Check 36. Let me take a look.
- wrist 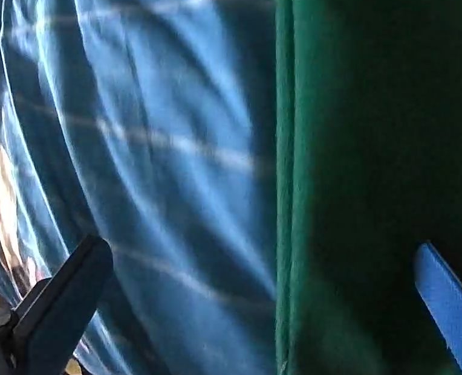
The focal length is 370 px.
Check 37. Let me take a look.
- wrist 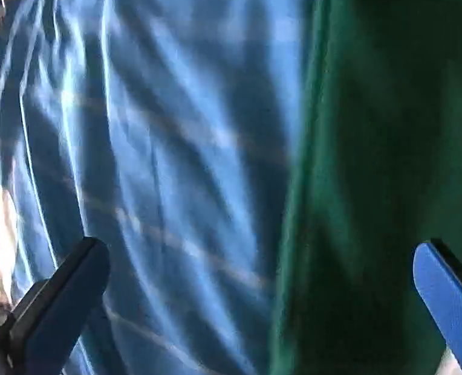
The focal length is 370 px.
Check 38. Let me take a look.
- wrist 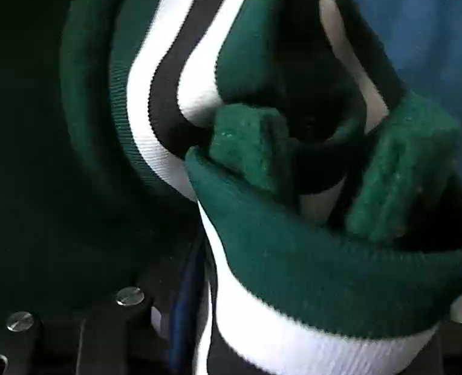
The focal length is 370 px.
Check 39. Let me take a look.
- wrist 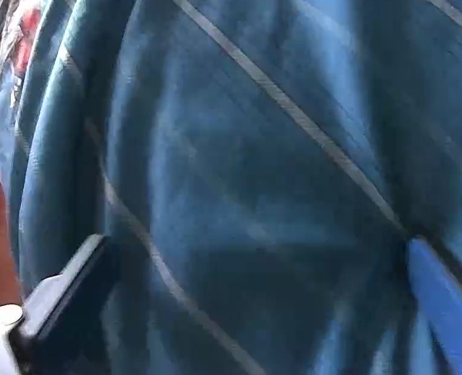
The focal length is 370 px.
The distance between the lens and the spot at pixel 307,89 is 108 millimetres.
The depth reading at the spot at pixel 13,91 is 200 millimetres.
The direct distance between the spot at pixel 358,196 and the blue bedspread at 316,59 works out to 45 millimetres.
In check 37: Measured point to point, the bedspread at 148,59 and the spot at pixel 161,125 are 50 millimetres apart.
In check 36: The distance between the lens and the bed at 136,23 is 168 millimetres.
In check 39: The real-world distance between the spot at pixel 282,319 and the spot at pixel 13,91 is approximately 205 millimetres.
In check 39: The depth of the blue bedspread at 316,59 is 108 millimetres.
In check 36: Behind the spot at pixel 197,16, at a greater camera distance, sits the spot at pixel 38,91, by 91 millimetres.
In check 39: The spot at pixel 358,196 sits 96 millimetres from the camera.
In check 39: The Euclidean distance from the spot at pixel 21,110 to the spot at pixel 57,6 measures 66 millimetres.
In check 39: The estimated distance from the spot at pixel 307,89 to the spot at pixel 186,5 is 68 millimetres.
